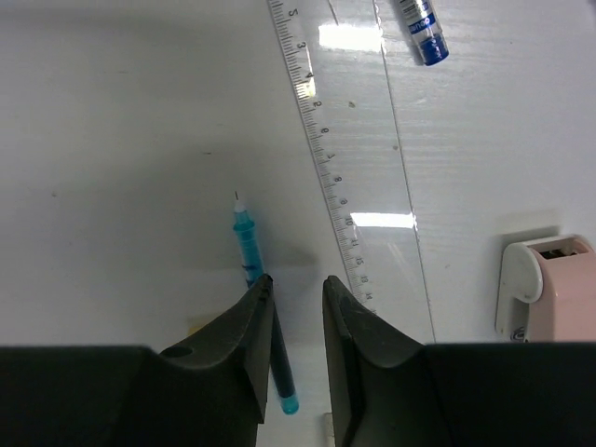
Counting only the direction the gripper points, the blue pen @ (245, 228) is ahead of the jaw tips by 17 millimetres.
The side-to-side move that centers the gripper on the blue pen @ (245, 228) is 21 millimetres left.
